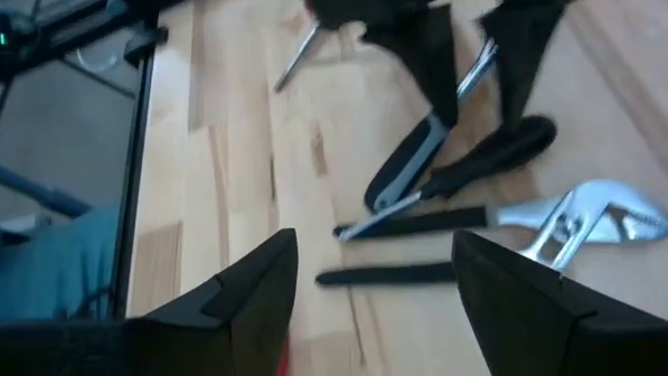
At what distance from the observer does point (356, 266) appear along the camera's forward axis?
241mm

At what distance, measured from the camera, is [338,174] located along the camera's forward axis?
0.903 ft

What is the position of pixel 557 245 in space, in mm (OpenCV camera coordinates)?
(128, 33, 201)

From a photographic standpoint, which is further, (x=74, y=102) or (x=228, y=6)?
(x=74, y=102)

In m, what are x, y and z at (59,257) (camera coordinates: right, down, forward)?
(-0.414, 0.105, 0.554)

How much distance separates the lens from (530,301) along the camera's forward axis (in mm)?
67

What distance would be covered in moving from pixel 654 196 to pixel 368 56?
224mm

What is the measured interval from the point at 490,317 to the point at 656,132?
0.714 ft

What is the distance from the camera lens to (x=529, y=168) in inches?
9.05

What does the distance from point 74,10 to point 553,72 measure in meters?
0.56

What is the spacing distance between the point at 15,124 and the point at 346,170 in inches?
95.76

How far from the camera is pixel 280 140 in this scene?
12.07 inches

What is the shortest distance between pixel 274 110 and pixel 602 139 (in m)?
0.25

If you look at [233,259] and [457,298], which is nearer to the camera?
[457,298]

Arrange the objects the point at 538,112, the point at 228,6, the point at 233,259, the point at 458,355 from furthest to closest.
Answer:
the point at 228,6 > the point at 233,259 > the point at 538,112 > the point at 458,355

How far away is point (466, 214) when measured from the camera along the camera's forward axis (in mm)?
223

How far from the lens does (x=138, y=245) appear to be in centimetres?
31.2

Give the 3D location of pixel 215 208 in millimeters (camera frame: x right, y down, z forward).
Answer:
(-97, 17, 301)

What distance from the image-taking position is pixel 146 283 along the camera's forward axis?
29.4cm

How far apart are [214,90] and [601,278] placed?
0.34 meters

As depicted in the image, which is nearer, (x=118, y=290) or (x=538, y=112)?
(x=538, y=112)

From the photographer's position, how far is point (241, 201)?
295 mm

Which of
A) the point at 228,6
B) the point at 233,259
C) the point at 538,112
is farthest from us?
the point at 228,6
